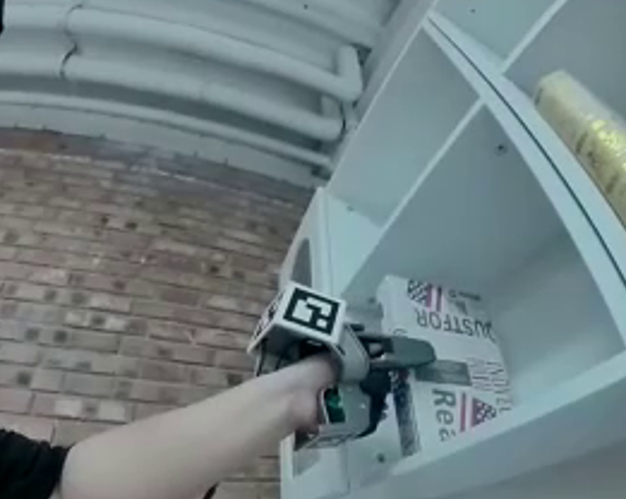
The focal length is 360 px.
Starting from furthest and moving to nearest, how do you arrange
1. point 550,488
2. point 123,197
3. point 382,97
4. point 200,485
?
1. point 123,197
2. point 382,97
3. point 550,488
4. point 200,485

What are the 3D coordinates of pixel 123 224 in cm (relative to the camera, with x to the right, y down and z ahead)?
(-57.4, -10.1, 111.5)

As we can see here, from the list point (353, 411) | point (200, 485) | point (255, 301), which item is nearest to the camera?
point (200, 485)

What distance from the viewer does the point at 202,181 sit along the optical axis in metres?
1.380

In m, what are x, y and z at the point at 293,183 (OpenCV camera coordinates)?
(-0.079, -0.271, 1.574)

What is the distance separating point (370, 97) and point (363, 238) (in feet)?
2.942

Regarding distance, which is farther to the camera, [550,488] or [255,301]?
[255,301]

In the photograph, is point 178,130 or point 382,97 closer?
point 382,97

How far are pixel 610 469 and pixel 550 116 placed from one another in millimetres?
429

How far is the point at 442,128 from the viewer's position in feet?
2.365

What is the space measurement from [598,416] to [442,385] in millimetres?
194

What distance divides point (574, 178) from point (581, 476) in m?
0.409

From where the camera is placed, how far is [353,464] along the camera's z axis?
42.4 centimetres

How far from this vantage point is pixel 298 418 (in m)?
0.315

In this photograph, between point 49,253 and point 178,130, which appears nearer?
point 49,253

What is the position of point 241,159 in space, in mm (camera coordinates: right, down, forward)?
(-286, -365, 1538)

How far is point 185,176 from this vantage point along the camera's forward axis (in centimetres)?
136.9

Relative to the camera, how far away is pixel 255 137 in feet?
4.636

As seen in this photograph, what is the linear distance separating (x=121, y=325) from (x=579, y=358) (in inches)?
38.52

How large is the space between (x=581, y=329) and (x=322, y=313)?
0.345 meters

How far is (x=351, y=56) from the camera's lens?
150.7 cm

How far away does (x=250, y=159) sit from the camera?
1547 mm

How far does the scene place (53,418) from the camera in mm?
670
